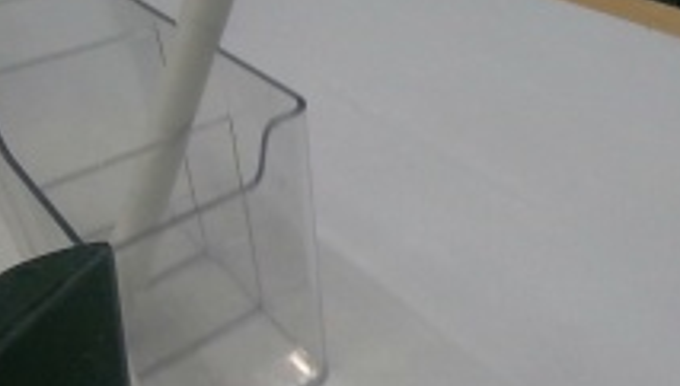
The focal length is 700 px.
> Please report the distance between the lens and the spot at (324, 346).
The estimated depth of the spot at (324, 346) from the camera is 8.7 inches.
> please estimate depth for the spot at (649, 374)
The distance between the lens and the spot at (649, 374) is 8.8 inches.
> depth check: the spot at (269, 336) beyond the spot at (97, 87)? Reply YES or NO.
NO.
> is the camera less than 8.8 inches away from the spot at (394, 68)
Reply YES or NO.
NO.
